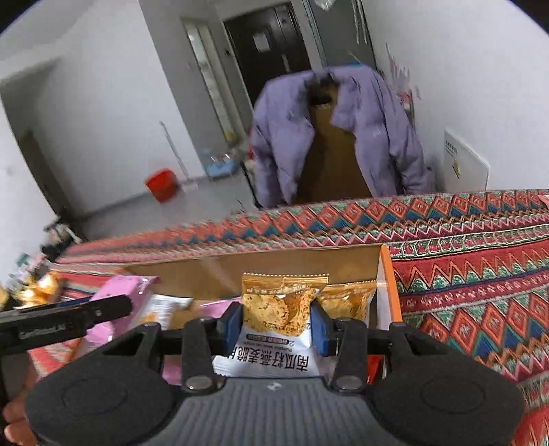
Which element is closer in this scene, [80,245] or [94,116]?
[80,245]

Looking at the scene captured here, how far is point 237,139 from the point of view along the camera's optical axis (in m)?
3.62

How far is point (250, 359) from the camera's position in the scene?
0.11m

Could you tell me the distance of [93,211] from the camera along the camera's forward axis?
3282mm

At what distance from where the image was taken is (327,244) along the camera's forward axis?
33.5 centimetres

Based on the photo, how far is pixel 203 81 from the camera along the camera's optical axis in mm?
2642

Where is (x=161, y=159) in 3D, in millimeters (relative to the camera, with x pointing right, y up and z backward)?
(-1297, 1007, -2564)

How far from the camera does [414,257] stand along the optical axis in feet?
0.89

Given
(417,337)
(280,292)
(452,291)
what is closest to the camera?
(417,337)

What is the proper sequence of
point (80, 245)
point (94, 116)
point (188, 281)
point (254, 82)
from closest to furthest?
point (188, 281) < point (80, 245) < point (94, 116) < point (254, 82)

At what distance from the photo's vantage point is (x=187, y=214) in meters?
2.28

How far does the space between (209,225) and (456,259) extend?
394mm

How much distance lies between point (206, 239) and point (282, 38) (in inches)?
172.20

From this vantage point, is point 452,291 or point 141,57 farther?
point 141,57

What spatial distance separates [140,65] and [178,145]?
3.351 feet

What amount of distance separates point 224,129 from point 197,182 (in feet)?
3.18

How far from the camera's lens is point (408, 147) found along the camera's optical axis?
2.557ft

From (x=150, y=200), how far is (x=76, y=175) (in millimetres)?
1515

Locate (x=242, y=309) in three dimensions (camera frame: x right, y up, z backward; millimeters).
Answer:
(-18, -33, -133)

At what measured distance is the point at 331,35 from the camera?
180.8cm

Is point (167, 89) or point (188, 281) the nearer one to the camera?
point (188, 281)

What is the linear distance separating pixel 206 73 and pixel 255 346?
361.6 centimetres

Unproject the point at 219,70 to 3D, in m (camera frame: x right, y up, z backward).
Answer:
(-0.844, 2.628, -3.058)
